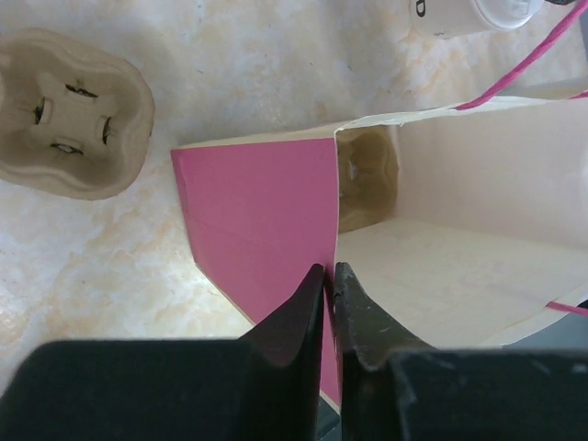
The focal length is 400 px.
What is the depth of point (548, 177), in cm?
30.7
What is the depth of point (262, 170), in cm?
17.6
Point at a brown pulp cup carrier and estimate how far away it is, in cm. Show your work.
Position in the image: (43, 101)
Edge pixels: (9, 181), (53, 32)
Span in the image = √((53 - 9)² + (181 - 32)²) = 155 px
True span ≈ 10.3 cm
Depth = focal length × true span / span in the image = 400 × 10.3 / 155 = 26.6 cm
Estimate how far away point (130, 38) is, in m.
0.34
